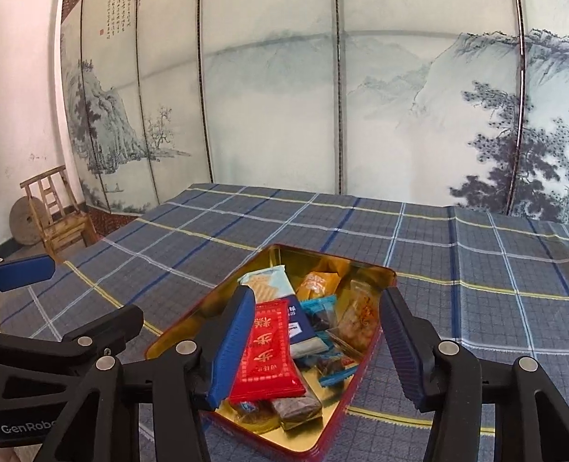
**Check whether the distance from the camera to the gold tin located at (305,439) exceeds 0.1 m.
(A) Yes
(B) No**
A

**Check whether the distance from the camera to the surface at (88,288) exceeds 0.31 m.
(A) No
(B) Yes**
B

**Check whether the distance from the camera to the surface at (551,315) exceeds 0.1 m.
(A) Yes
(B) No**
A

**Check whether the distance from the camera to the surface at (340,121) exceeds 0.99 m.
(A) Yes
(B) No**
B

**Check whether the distance from the camera to the surface at (354,124) exceeds 2 m.
(A) Yes
(B) No**
B

**Check whether the distance from the camera to the surface at (179,407) exceeds 0.12 m.
(A) No
(B) Yes**
A

**I'd like the distance from the camera to the surface at (191,77).
(A) 0.61 m
(B) 0.90 m**
B

